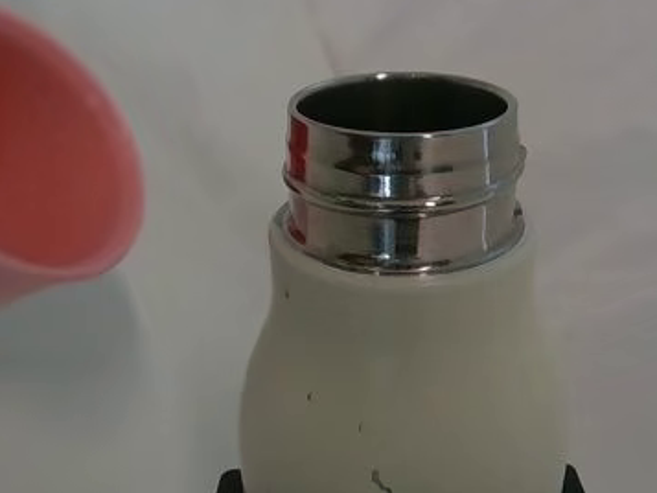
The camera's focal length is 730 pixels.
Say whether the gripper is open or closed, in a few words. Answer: Open, with its tips spread apart
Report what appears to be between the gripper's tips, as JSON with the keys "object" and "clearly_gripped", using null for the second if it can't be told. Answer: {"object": "off-white bottle with a bare metal neck", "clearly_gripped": null}
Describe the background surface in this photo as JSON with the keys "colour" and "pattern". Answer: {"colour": "whitish grey", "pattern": "plain"}
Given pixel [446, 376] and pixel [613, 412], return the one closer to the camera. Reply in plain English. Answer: In this photo, of pixel [446, 376] and pixel [613, 412], the one closer to the camera is pixel [446, 376].
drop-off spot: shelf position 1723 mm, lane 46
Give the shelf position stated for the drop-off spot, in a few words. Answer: 1723 mm
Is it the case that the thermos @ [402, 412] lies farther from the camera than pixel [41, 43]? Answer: No
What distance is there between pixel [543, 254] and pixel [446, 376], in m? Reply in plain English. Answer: Taking depth into account, pixel [543, 254] and pixel [446, 376] are 0.394 m apart.
